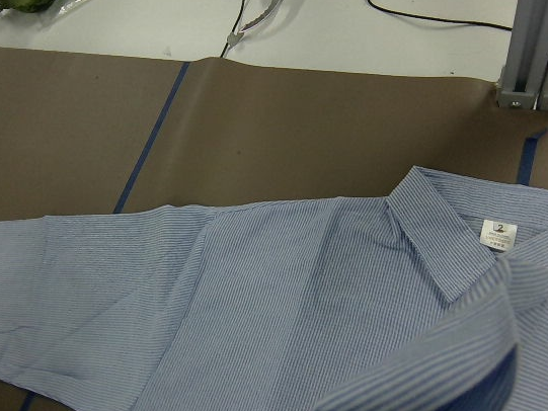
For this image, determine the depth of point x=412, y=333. About 15.0 inches.
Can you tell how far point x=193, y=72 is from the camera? About 23.2 inches.
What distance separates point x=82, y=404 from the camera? About 17.5 inches.
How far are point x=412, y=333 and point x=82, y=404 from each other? About 12.3 inches.
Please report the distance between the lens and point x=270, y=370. About 15.7 inches.
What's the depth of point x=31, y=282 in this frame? About 20.7 inches.
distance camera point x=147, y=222 About 20.0 inches.
